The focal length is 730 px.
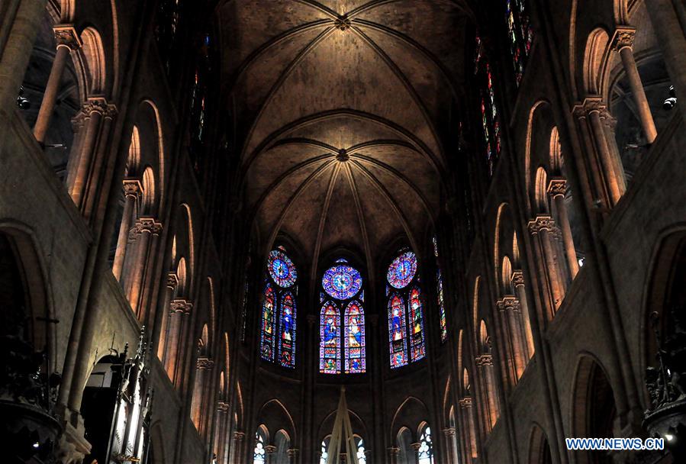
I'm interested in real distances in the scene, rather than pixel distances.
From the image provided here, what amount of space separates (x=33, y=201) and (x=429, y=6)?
18532 mm

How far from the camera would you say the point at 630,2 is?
49.4 ft

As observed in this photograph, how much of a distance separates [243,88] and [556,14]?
15.2 meters

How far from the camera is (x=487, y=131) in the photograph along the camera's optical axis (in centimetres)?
2381

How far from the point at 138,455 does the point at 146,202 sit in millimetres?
6585

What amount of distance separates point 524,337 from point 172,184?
1056 centimetres

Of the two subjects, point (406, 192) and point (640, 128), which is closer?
point (640, 128)

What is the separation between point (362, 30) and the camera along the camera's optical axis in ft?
89.7

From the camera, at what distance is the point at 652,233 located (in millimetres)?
11500

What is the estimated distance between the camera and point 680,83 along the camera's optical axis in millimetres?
10102

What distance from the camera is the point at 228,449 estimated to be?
1077 inches

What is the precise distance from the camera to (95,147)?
14.0 metres

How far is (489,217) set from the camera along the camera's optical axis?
23141 millimetres

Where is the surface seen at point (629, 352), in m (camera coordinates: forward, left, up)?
(12.20, -4.77, -2.00)

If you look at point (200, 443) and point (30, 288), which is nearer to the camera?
point (30, 288)

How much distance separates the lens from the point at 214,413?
2423 centimetres

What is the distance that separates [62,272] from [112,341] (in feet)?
9.03

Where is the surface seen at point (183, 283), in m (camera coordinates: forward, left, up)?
(21.20, 4.61, -1.49)

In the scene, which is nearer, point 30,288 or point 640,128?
point 30,288

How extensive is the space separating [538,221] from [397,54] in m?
12.4

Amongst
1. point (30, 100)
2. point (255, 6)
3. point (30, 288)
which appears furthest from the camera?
point (255, 6)

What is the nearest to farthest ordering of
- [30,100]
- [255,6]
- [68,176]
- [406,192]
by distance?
[68,176], [30,100], [255,6], [406,192]

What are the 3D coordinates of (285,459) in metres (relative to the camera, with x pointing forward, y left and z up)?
(33.31, 2.63, -10.34)
